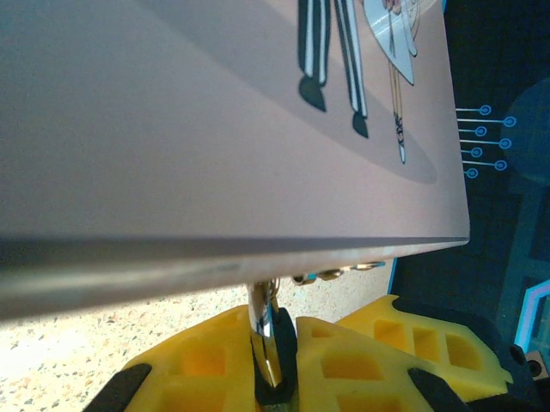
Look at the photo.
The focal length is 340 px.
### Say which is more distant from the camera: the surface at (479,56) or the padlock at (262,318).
The surface at (479,56)

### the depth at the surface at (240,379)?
2.3 inches

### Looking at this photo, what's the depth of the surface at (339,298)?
16.4 inches

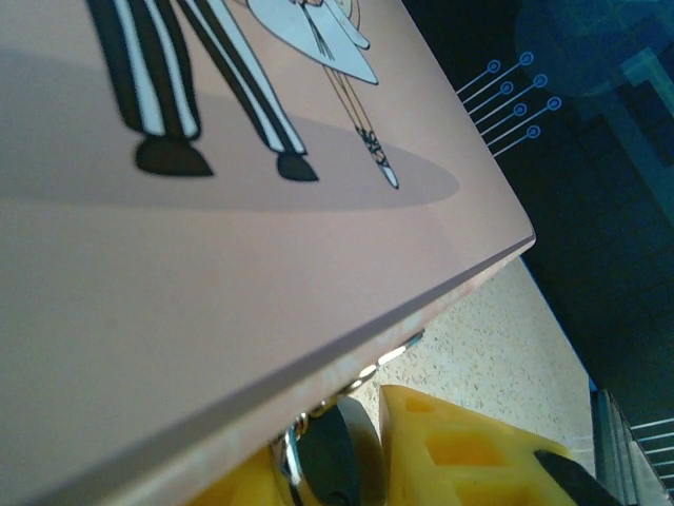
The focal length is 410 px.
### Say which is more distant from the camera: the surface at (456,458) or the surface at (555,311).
The surface at (555,311)

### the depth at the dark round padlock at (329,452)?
3.1 inches

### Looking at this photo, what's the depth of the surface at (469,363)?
10.5 inches

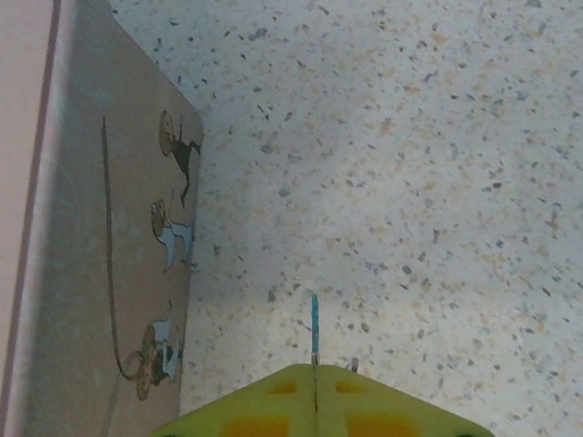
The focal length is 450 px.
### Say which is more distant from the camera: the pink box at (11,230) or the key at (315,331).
The key

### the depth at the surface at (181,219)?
5.9 inches

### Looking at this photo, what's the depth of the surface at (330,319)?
6.1 inches

